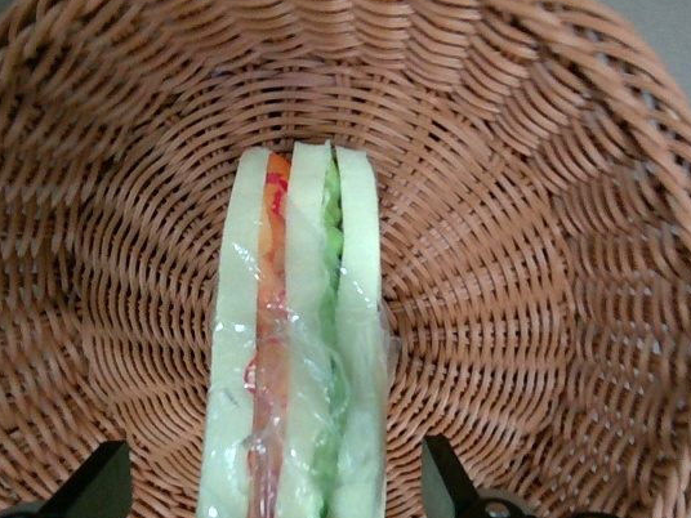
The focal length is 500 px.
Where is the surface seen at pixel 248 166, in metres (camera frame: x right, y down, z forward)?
(-0.032, -0.031, 0.168)

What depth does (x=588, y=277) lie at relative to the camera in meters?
0.191

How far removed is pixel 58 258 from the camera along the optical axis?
8.44 inches

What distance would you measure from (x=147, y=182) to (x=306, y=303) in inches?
4.02

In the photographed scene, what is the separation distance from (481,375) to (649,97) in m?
0.120

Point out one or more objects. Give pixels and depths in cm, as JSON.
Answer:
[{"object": "sandwich", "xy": [299, 361], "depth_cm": 13.5}, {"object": "basket", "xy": [551, 271], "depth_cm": 19.5}]

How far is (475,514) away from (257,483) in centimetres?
5.2

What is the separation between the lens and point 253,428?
0.413ft

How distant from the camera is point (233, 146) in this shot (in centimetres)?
19.5

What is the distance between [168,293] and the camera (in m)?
0.214

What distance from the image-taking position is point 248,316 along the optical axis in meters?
0.139

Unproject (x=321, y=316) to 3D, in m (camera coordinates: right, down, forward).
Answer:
(-0.007, 0.017, 0.143)

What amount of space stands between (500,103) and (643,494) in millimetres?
147

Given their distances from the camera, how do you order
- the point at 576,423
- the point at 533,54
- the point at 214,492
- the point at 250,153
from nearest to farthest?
1. the point at 214,492
2. the point at 533,54
3. the point at 250,153
4. the point at 576,423

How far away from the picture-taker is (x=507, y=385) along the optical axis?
207 millimetres

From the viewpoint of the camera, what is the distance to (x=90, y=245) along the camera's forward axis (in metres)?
0.216

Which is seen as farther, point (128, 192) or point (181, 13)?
point (128, 192)

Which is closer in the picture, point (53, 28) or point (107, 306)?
point (53, 28)
